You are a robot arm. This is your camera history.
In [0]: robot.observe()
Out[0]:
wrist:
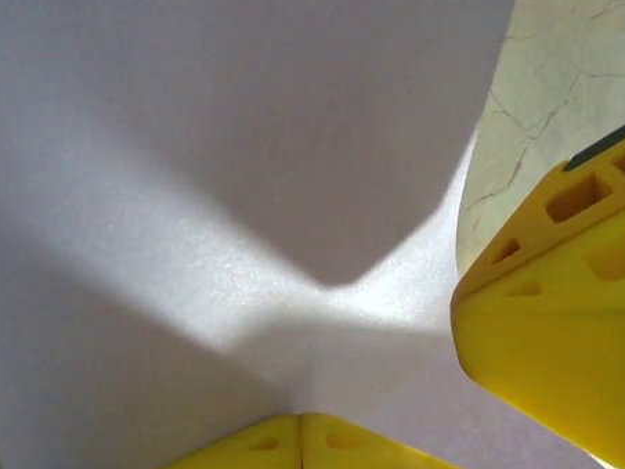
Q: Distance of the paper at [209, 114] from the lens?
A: 8.3 cm
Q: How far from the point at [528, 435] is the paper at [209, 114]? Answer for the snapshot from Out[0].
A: 11.0 cm
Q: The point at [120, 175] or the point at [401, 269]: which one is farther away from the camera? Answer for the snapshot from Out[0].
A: the point at [401, 269]
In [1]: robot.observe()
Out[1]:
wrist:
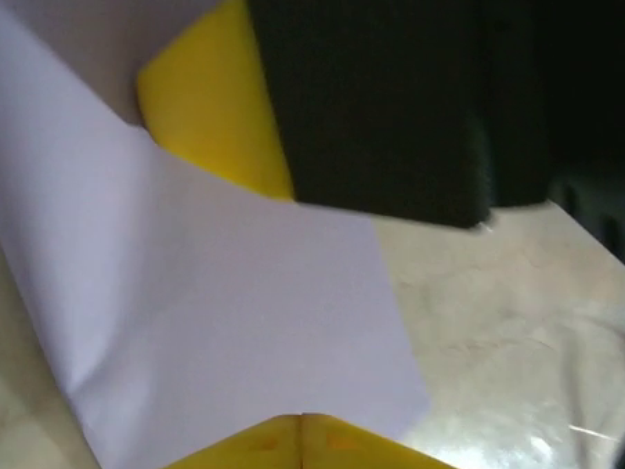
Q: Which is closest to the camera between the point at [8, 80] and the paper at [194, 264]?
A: the point at [8, 80]
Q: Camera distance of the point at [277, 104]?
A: 8.6 cm
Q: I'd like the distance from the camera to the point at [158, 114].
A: 10.8 cm
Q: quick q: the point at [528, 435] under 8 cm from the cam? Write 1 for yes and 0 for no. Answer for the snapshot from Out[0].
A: 0
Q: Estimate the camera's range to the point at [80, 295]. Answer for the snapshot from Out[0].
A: 7.1 cm
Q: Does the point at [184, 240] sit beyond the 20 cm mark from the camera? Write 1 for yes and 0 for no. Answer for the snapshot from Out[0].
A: 0
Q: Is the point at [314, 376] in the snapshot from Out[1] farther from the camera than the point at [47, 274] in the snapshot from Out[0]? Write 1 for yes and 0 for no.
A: 1
